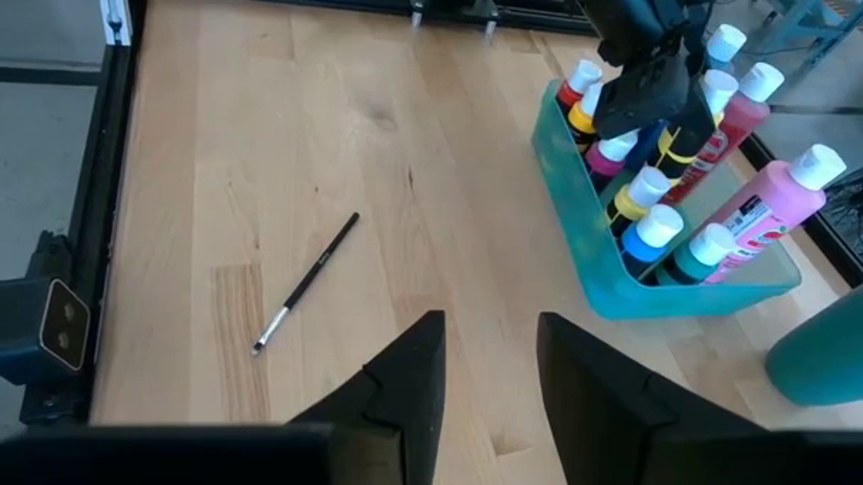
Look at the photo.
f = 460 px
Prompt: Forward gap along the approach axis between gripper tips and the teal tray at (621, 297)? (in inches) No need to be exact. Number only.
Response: 10

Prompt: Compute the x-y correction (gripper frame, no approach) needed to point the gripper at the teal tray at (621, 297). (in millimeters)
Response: 126 to the right and 111 down

